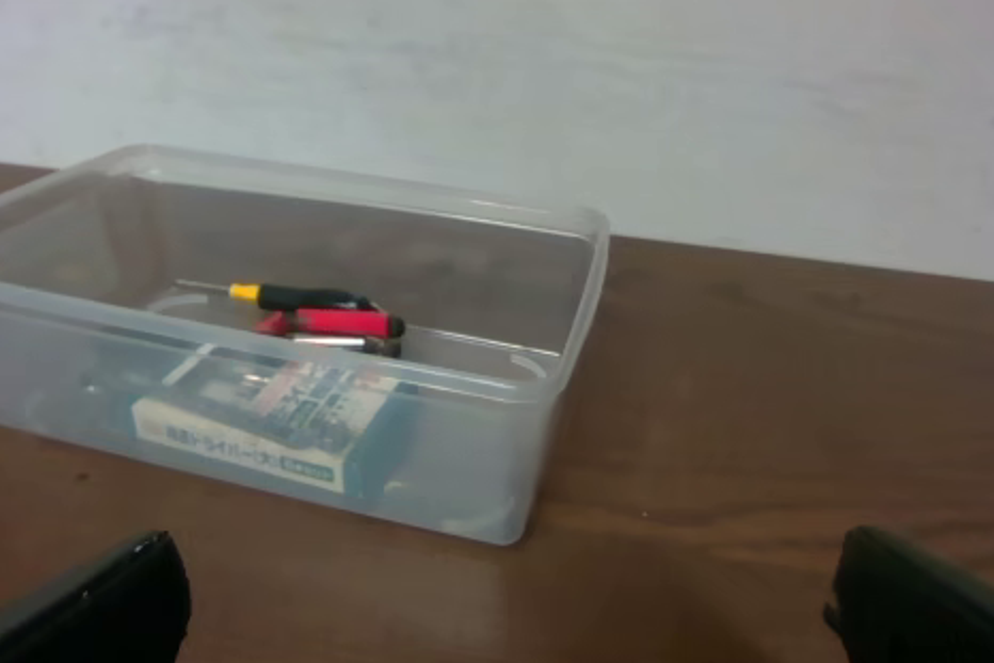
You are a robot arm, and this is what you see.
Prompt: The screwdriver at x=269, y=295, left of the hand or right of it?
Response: Left.

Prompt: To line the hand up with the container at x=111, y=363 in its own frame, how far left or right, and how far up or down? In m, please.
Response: Left: 0.169 meters and down: 0.066 meters.

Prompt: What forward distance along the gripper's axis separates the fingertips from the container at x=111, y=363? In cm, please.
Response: Roughly 19.4 centimeters.

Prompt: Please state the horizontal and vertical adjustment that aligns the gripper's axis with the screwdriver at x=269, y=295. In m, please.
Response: Left: 0.149 meters and down: 0.093 meters.

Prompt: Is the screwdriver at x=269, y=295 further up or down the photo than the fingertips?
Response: Up.

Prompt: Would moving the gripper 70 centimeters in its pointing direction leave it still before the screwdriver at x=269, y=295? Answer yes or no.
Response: No.

